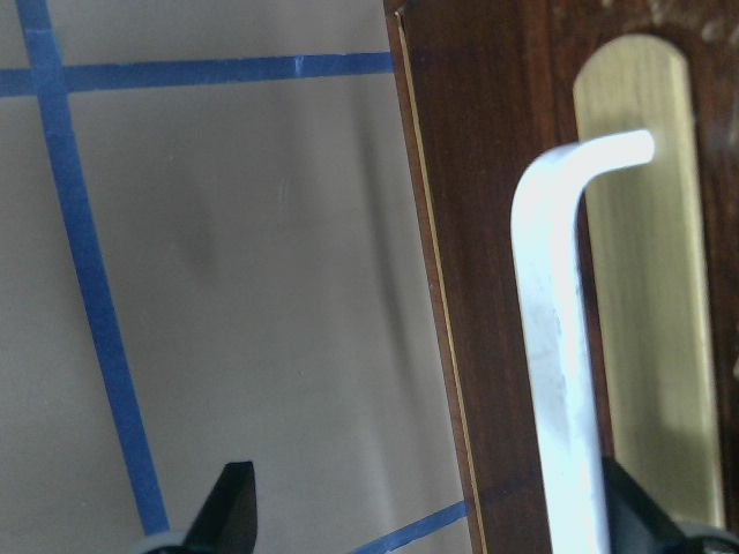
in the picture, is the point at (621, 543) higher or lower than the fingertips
In the picture, the point at (621, 543) appears lower than the fingertips.
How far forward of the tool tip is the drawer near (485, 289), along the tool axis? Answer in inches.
It's 3.2 in.
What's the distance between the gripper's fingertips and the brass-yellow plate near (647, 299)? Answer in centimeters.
The brass-yellow plate near (647, 299) is 8.3 cm away.
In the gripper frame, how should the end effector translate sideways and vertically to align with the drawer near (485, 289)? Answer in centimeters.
Move 3.7 cm right and 4.4 cm up.
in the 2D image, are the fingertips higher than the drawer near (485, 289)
No.
